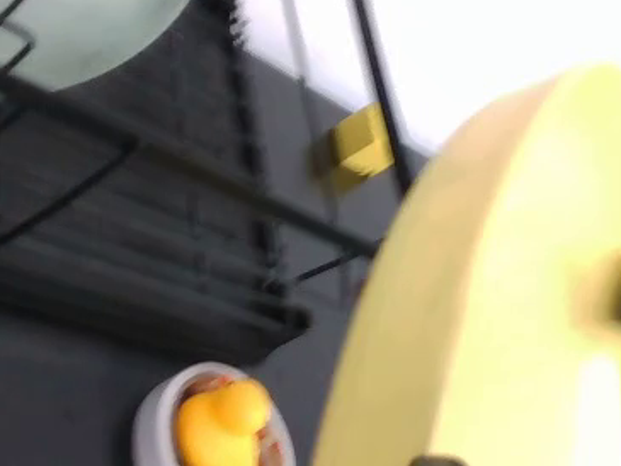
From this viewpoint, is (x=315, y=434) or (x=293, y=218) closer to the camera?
(x=293, y=218)

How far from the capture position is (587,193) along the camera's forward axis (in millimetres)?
263

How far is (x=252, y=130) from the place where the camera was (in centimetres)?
69.7

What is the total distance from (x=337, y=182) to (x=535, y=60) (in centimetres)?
18.2

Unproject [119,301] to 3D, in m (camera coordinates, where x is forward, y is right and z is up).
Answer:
(0.523, -0.097, -0.035)

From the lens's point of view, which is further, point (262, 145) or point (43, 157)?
point (262, 145)

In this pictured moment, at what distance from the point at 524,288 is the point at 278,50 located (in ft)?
1.761

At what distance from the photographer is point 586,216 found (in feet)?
0.874

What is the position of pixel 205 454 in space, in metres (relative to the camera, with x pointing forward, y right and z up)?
(0.511, -0.053, -0.111)

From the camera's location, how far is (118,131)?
15.76 inches

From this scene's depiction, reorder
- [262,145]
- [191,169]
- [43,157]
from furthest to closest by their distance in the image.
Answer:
[262,145] > [43,157] > [191,169]

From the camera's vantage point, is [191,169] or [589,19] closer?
[191,169]

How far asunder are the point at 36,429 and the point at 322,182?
351 millimetres

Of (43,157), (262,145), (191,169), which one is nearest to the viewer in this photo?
(191,169)

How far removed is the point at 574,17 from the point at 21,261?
0.467 meters

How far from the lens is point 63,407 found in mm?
487

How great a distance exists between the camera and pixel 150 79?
0.648m

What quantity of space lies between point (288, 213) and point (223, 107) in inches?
9.92

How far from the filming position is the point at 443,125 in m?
0.850

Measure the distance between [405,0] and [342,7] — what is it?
0.045 m

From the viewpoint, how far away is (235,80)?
72.0 centimetres

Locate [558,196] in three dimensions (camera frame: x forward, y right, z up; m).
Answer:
(0.259, 0.063, 0.009)

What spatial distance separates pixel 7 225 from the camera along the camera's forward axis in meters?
0.492
